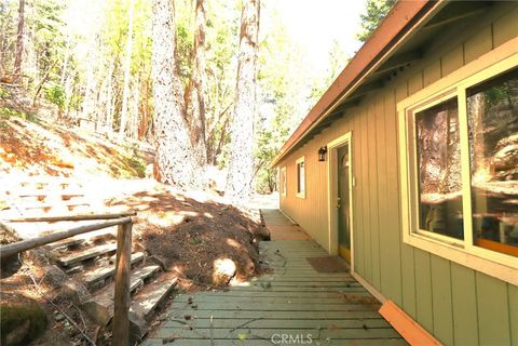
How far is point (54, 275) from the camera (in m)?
2.52
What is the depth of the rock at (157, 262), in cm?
387.1
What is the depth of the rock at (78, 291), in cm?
249.0
